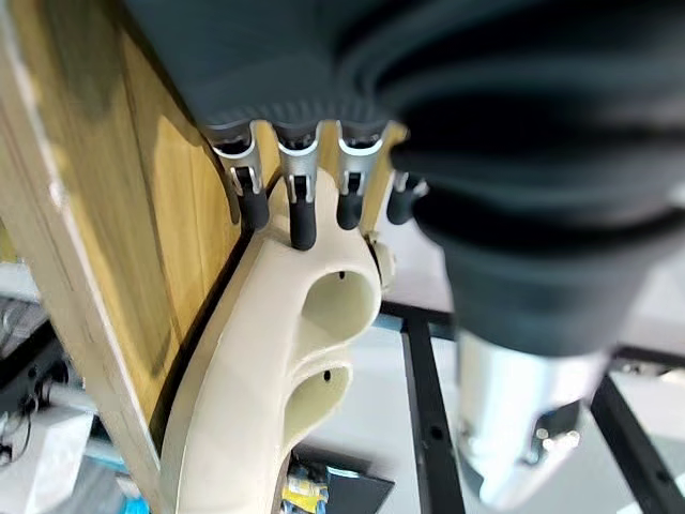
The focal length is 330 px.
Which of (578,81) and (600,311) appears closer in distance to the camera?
(578,81)

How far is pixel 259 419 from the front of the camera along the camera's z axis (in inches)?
4.78

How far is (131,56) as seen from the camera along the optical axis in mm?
65

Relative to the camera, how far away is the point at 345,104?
0.213 ft

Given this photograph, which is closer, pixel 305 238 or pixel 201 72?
pixel 201 72

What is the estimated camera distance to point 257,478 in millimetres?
119

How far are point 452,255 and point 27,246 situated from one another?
86 mm

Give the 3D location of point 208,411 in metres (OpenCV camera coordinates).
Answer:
(-0.050, 0.047, 0.117)

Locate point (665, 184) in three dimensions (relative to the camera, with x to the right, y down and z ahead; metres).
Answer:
(0.045, -0.013, 0.047)

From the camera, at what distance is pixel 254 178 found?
0.121 m

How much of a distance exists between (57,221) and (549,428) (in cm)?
13.3

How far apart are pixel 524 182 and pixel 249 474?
125 millimetres

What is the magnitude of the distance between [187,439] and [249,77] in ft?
0.371

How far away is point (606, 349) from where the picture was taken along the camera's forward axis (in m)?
0.082

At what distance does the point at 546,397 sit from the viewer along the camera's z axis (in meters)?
0.090

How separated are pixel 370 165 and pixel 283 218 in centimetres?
6.1

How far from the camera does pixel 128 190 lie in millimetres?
75

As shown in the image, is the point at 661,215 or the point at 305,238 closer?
the point at 661,215

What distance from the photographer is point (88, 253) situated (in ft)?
0.223

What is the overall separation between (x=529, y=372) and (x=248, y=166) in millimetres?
103

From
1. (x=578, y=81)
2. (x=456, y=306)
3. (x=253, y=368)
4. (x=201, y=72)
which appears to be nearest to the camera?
(x=578, y=81)

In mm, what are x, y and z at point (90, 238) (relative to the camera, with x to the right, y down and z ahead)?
(-53, -8, 68)

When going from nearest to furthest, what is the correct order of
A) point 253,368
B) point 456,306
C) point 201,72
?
point 201,72
point 456,306
point 253,368
